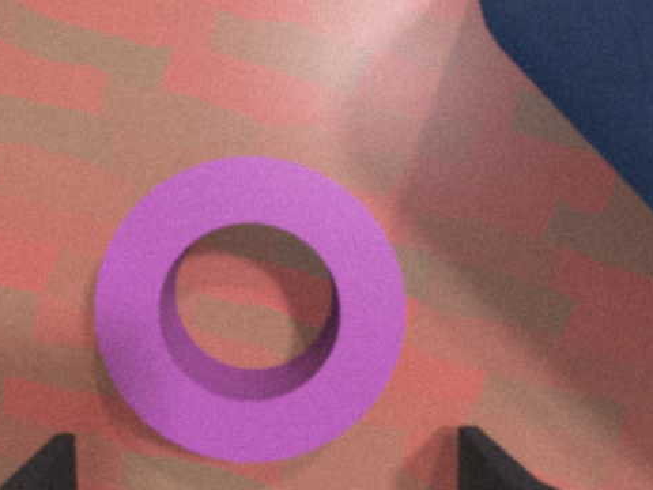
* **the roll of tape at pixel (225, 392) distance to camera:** 11 centimeters
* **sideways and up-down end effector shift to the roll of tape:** left: 1 centimeter, up: 2 centimeters
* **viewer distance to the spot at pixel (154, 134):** 13 centimeters
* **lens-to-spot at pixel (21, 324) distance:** 13 centimeters
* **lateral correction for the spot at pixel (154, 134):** left
